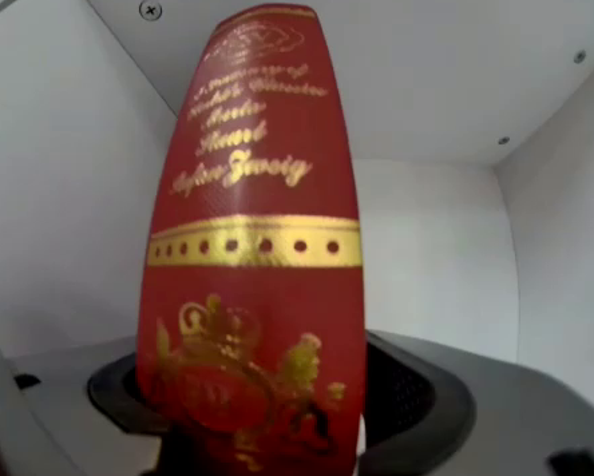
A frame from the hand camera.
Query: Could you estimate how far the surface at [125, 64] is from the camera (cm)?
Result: ~7.5 centimeters
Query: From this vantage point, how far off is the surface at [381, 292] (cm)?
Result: ~18.0 centimeters
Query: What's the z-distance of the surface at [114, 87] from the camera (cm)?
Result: ~7.2 centimeters
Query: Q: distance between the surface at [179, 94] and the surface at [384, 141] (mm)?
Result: ~183 millimeters
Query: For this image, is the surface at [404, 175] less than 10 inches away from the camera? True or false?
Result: True
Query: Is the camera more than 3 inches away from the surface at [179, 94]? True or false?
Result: True
